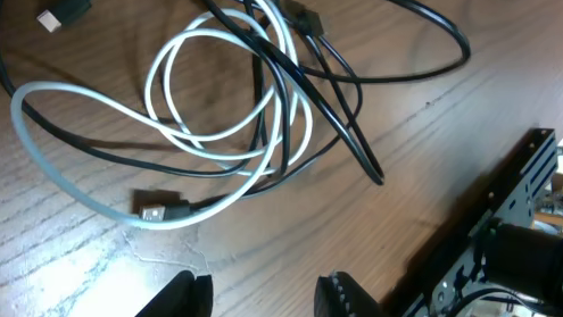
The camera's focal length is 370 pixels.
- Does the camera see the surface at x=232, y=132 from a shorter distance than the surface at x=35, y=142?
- Nope
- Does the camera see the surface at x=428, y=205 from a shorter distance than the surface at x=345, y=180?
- Nope
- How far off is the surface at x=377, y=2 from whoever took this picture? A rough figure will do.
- Approx. 11 inches
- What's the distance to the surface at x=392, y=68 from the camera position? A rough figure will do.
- Approx. 12 inches
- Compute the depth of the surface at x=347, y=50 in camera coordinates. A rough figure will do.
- Approx. 11 inches
